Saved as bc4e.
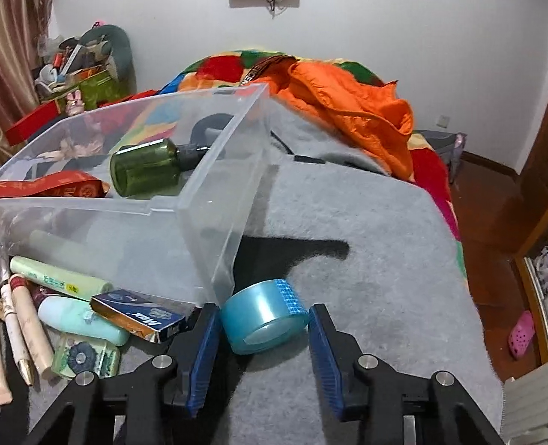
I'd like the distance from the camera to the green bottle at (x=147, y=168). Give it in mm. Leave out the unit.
191
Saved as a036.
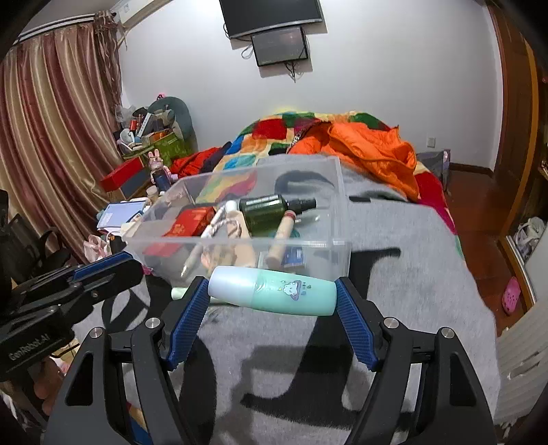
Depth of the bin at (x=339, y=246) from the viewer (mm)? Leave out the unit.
144
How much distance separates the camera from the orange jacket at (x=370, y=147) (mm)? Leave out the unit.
454
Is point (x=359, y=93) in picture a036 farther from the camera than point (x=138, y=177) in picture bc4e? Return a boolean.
true
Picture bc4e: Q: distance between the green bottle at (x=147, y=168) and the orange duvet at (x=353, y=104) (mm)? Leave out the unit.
363
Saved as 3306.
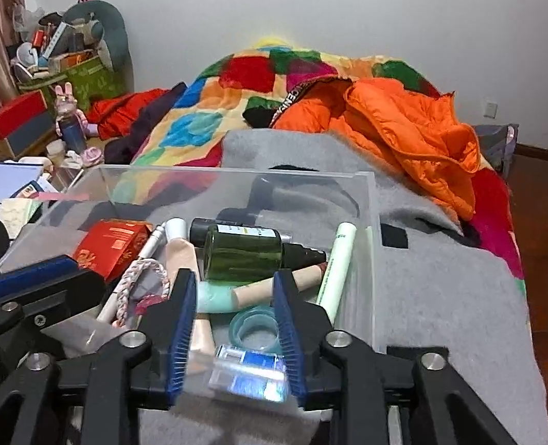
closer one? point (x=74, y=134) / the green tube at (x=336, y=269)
green tube at (x=336, y=269)
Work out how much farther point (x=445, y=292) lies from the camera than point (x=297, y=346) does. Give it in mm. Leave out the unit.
145
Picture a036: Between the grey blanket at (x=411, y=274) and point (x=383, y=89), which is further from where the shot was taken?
point (x=383, y=89)
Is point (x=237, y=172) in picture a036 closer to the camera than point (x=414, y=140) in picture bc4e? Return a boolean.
true
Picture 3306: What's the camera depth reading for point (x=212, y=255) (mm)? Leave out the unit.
223
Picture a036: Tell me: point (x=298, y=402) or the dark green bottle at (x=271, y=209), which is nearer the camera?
point (x=298, y=402)
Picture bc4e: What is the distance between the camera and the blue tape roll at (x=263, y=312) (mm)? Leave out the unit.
102
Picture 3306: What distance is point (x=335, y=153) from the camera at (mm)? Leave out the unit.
434
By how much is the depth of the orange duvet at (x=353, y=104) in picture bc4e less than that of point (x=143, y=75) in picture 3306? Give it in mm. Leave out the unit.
1309
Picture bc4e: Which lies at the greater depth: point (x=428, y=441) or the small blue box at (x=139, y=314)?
small blue box at (x=139, y=314)
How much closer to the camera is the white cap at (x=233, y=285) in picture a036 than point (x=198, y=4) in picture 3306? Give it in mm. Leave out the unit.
1290
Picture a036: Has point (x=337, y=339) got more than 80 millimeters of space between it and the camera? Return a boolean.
true
